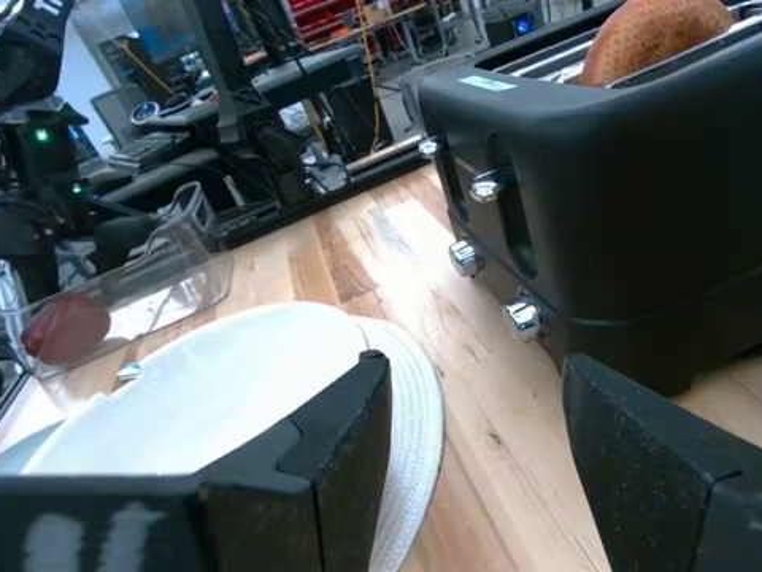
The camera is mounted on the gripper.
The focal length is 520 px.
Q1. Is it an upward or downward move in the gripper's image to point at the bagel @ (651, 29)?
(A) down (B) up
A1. B

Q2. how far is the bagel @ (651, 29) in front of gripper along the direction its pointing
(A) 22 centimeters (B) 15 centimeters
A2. A

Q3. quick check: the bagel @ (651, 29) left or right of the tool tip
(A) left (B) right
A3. B

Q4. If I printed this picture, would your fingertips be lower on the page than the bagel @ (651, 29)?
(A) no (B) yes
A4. B

